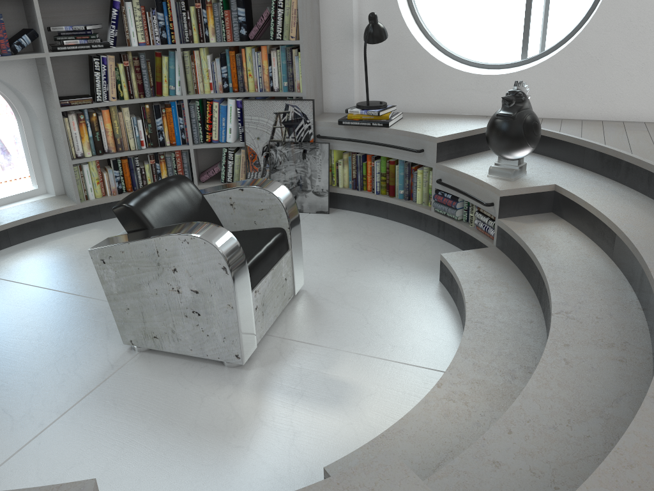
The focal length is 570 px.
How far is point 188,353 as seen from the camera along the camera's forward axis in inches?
104

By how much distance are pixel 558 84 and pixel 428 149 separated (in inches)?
43.4

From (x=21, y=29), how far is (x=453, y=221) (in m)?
3.33

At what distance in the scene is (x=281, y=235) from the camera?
2951 millimetres

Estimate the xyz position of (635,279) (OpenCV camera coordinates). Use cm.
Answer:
(132, 22, 242)

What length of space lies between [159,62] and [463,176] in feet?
8.01

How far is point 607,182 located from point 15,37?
156 inches

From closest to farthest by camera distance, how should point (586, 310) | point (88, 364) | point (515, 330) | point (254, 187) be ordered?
point (586, 310) → point (515, 330) → point (88, 364) → point (254, 187)

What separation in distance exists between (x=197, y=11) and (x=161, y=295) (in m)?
2.54

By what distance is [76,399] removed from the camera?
95.9 inches

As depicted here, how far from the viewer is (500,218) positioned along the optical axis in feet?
10.7

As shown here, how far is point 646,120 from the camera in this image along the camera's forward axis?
3881mm

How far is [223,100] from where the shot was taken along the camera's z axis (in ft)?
15.2

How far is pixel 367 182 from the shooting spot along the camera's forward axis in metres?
4.33

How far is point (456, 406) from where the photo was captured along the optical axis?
6.73 ft

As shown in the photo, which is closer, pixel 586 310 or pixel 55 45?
pixel 586 310

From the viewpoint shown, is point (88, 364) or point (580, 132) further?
point (580, 132)

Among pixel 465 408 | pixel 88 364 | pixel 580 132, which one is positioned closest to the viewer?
pixel 465 408

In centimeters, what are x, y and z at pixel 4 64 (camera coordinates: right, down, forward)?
(-232, -118, 407)

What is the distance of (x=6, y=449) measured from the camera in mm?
2179

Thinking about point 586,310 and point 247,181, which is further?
point 247,181

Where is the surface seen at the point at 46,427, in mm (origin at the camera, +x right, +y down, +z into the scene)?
(-1130, 802, 2285)

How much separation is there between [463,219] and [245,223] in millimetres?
1474
